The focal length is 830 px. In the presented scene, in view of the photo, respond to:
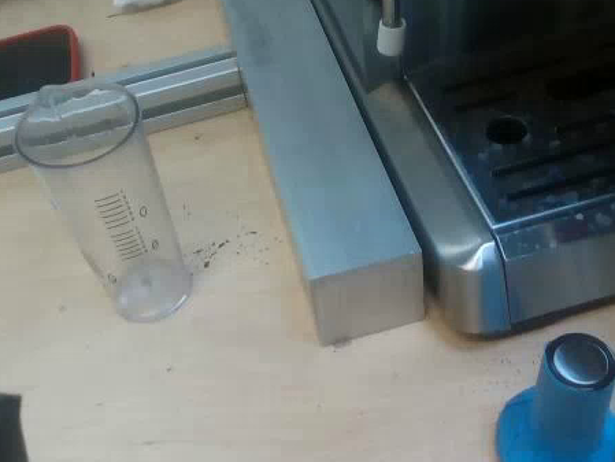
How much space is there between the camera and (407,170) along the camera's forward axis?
38.7 cm

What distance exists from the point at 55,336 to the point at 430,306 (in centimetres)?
18.7

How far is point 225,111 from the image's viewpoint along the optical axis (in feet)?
1.687

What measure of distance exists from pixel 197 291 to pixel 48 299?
8.0 centimetres

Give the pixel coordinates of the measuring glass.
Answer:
(103,199)

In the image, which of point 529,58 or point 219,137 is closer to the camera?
point 529,58

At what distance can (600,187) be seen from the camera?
0.361 meters

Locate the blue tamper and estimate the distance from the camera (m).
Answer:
(562, 432), 0.307 m

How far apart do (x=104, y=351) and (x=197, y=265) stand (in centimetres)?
6.6

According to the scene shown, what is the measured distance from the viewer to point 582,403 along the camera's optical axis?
0.291m

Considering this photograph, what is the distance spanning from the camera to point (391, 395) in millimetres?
369

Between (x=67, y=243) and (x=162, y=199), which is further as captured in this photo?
(x=67, y=243)

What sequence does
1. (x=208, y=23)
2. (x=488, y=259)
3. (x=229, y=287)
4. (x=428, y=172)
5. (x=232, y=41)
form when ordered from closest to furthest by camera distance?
(x=488, y=259) → (x=428, y=172) → (x=229, y=287) → (x=232, y=41) → (x=208, y=23)

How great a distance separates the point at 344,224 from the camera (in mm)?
373

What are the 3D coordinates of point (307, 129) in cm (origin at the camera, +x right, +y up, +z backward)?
(0.0, 5.1, -41.7)

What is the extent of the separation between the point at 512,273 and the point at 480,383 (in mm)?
53

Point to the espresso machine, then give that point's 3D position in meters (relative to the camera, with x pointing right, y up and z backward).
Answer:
[569,136], at (0.118, 0.043, -0.382)

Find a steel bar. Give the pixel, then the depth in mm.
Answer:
(310,136), 413 mm

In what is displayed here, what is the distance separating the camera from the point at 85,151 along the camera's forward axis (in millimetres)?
366

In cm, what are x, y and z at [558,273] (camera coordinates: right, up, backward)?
(10.7, -1.8, -35.7)

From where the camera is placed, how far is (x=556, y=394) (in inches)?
11.54
